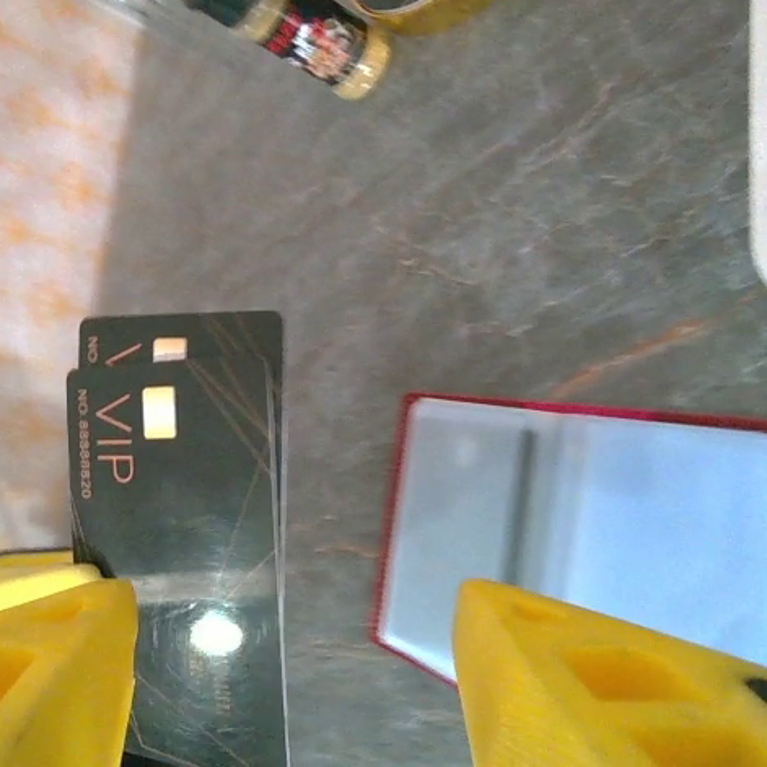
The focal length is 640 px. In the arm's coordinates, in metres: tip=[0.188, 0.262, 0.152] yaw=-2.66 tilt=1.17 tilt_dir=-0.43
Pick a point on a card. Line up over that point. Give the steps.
Card: at (175, 482)
Spot straight below the gripper: (710, 608)
Offset right in the image ~ -0.041 m
Offset up in the image ~ 0.025 m
Image right, in the arm's axes = (cos(yaw), sin(yaw)) = (cos(-2.66), sin(-2.66)) = (-0.886, -0.463)
Image up, in the arm's axes = (-sin(yaw), cos(yaw)) = (0.463, -0.886)
Move = offset right * image right + offset up * image up = -0.041 * (-0.886, -0.463) + 0.025 * (0.463, -0.886) = (0.048, -0.003) m
Target = tip + move = (0.188, 0.262) + (0.048, -0.003) = (0.236, 0.259) m
Distance to move = sqrt(0.048**2 + (-0.003)**2) = 0.048 m
Already lined up (within 0.02 m)? 0.048 >= 0.02, so no
